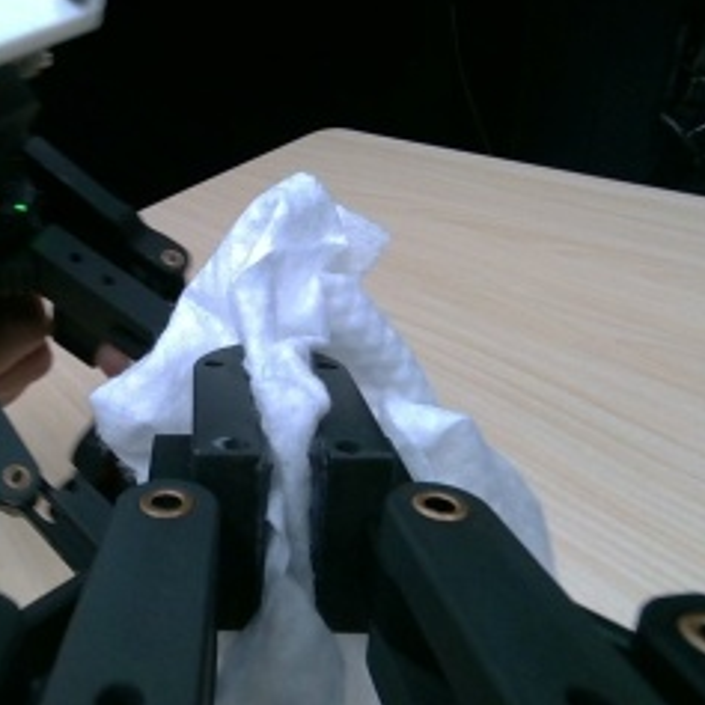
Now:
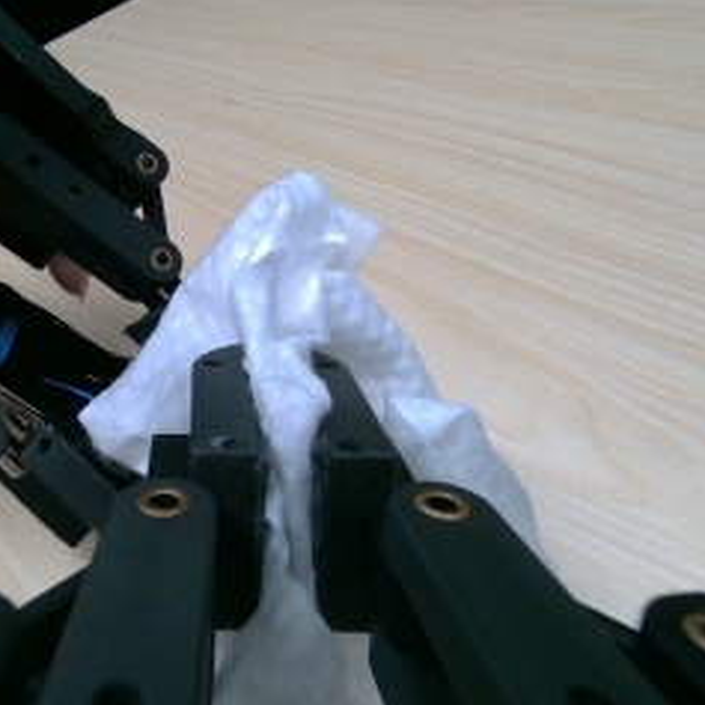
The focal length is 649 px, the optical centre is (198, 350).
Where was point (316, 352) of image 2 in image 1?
moved
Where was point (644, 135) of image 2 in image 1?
[653, 394]
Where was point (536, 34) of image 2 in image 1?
[567, 273]
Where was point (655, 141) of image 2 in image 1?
[663, 401]
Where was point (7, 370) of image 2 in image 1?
hidden
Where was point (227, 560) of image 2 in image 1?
on the gripper
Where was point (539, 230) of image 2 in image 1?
[556, 476]
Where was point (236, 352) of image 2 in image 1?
moved
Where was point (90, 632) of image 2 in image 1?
on the gripper
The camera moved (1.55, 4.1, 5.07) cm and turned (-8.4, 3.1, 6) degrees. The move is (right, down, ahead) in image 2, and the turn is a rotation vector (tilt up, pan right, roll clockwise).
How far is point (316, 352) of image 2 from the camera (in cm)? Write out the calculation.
Match in image 1: it moved, so can't triangulate
Depth ≈ 9.9 cm
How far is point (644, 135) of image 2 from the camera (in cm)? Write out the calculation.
Match in image 1: (653, 394)
Lens distortion: small
With the camera's turn undone = (653, 394) rotated by (8.4, -3.1, -6) degrees = (602, 254)
Parallax in y = 254 - 135 = 119 px
Pixels from centre = 254 - 350 = -96 px
Depth = (focal length · move down - pixels from centre · move ahead) / parallax = (649 · 4.1 - (-96) · 5.07) / 119 = (2660.9 - (-486.72)) / 119 = 3147.62 / 119 = 26.5 cm
